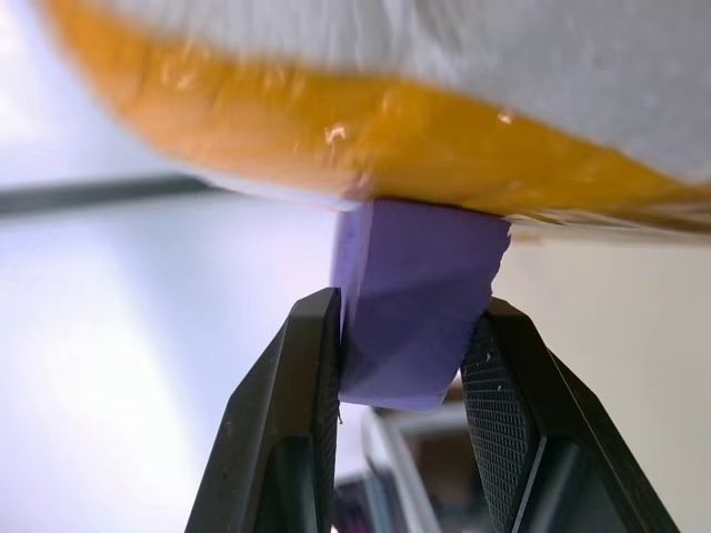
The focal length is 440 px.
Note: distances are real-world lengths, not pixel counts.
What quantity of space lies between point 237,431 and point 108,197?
2.712ft

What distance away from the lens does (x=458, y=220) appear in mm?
72

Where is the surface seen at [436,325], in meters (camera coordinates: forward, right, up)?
(0.085, 0.015, -0.011)

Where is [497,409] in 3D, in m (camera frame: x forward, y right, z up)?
(0.073, 0.024, -0.024)

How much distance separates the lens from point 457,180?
0.201 feet

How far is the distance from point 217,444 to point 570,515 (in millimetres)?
52

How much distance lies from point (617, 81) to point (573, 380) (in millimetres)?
44

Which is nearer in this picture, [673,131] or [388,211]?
[673,131]

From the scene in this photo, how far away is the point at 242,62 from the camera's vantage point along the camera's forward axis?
0.175 ft

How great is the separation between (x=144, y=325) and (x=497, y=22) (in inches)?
31.72

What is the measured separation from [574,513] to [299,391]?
4.3cm

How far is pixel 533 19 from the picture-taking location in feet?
0.146

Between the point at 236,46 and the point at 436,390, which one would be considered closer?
the point at 236,46

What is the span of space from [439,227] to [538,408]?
0.032 metres

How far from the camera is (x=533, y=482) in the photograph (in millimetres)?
64

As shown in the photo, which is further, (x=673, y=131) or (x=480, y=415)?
(x=480, y=415)

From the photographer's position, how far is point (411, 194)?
0.224 ft

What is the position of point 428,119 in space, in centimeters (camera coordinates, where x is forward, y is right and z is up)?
(5.3, 0.9, 1.8)

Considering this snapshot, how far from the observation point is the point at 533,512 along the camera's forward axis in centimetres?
6.5

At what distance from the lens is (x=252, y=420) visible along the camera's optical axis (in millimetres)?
63

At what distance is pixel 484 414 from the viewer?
7.7 centimetres
